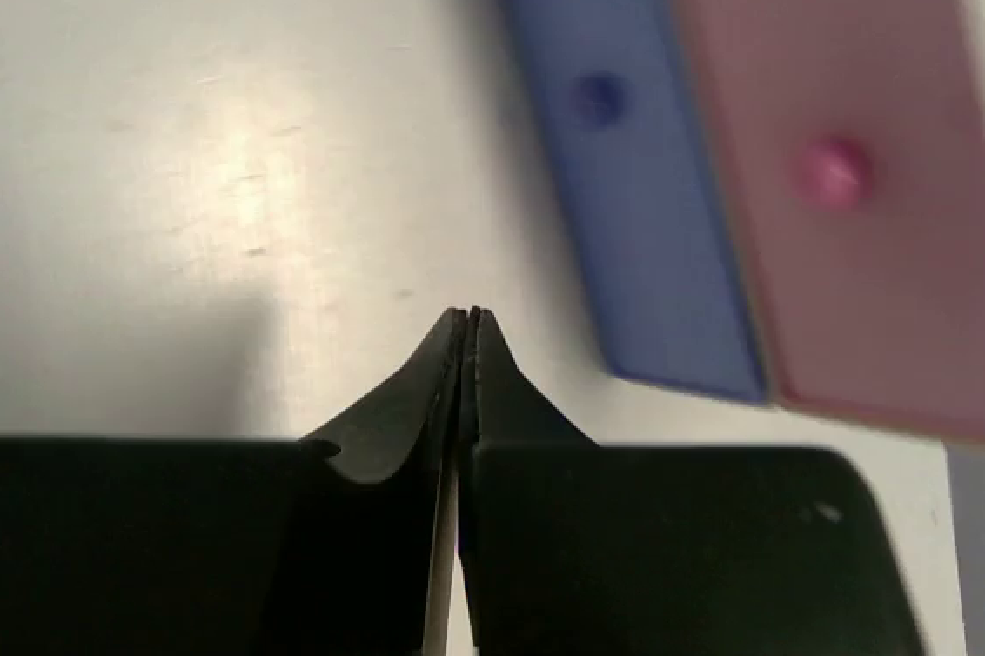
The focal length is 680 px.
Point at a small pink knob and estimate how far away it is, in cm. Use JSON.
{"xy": [837, 178], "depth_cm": 16.6}
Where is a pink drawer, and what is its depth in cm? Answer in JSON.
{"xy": [818, 13], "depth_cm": 15.8}
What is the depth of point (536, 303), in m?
0.277
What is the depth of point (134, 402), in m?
0.201
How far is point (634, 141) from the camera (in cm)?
22.2
